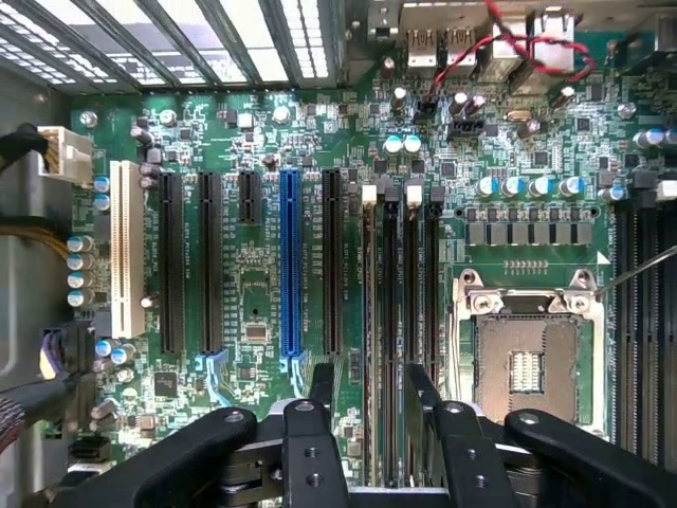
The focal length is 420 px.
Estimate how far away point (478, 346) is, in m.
0.207
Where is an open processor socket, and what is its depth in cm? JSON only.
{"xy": [525, 365], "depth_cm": 20.6}
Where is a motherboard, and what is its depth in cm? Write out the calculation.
Pixel: (254, 286)
Edges: (70, 302), (615, 246)
Apparent size = √((615 − 70)² + (302 − 246)²) = 548 px
Physical size ≈ 27.4 cm
Distance from the camera = focal length × physical size / apparent size = 420 × 27.4 / 548 = 21.0 cm
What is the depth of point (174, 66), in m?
0.188
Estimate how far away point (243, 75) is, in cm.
19.7
